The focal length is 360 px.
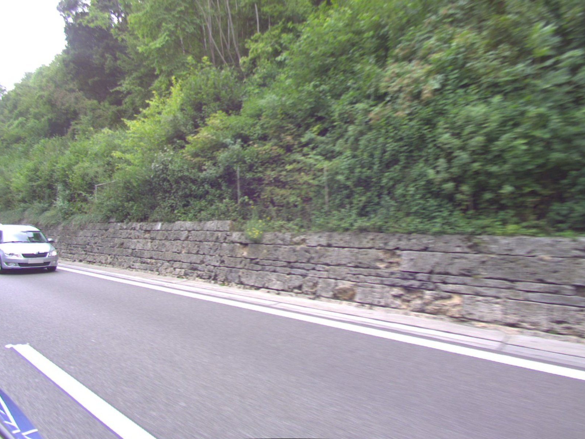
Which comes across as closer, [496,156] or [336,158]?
[496,156]

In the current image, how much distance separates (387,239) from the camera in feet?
22.3

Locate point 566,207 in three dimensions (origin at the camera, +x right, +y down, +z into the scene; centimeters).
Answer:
(404, -18, 541)

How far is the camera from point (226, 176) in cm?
1123

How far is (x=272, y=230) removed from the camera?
8.78 meters

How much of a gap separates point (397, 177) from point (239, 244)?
14.2 ft

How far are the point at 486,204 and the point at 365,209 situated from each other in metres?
2.28

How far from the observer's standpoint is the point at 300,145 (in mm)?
9736

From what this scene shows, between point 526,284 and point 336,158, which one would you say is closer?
point 526,284

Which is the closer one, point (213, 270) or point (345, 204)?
point (345, 204)

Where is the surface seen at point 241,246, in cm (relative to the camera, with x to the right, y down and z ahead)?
(-131, 67, 942)

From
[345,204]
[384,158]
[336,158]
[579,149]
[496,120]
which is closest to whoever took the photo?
[579,149]

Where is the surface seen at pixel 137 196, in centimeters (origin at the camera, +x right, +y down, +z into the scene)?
(-590, -84, 1383)

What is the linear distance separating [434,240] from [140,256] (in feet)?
32.3

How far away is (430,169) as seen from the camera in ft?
22.1

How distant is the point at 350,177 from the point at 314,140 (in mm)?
2570

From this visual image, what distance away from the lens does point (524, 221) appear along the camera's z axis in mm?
5656

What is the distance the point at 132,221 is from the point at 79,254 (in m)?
4.19

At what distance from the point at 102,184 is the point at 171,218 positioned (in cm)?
659

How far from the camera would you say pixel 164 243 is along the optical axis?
11.7 metres

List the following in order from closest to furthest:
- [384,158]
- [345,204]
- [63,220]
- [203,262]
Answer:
[384,158] < [345,204] < [203,262] < [63,220]

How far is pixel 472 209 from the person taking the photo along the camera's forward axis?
20.5 feet

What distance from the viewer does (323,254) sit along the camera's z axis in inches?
301
